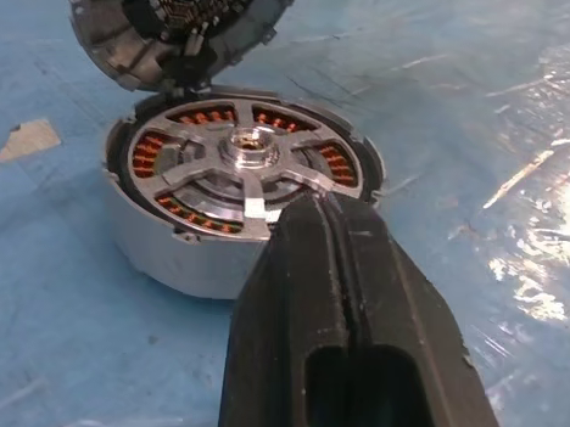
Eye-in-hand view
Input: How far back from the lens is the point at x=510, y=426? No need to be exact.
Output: 0.14m
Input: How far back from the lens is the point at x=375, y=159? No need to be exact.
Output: 0.17m
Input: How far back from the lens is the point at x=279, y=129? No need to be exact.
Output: 0.18m
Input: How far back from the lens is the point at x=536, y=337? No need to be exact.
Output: 0.16m
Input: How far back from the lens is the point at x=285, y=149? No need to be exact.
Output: 0.17m
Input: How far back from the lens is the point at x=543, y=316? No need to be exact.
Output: 0.17m
